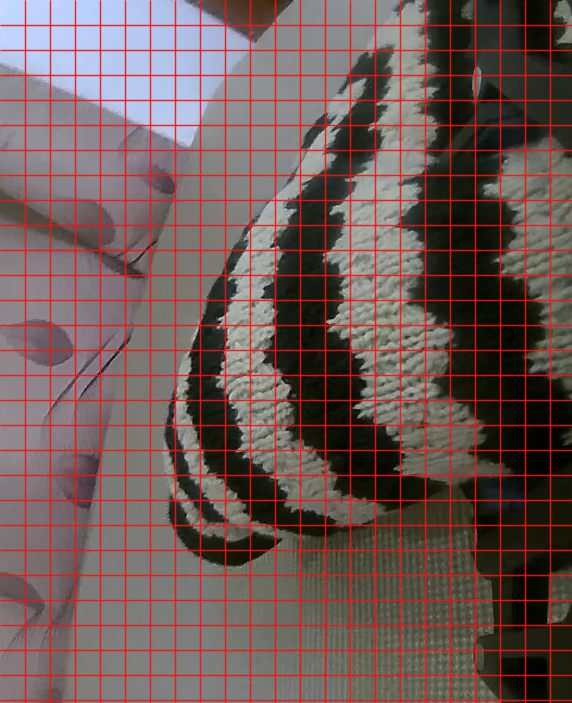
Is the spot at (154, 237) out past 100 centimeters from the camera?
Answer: no
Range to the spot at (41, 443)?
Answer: approximately 52.8 centimeters
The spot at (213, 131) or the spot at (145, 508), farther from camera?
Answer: the spot at (213, 131)
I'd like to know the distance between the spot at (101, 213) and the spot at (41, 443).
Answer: approximately 29.5 centimeters
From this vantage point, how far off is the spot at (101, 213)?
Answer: approximately 64.8 centimeters
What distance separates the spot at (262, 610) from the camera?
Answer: approximately 24.0 centimeters
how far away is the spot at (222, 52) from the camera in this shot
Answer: approximately 96.9 centimeters
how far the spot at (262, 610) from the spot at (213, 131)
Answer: approximately 63.6 centimeters
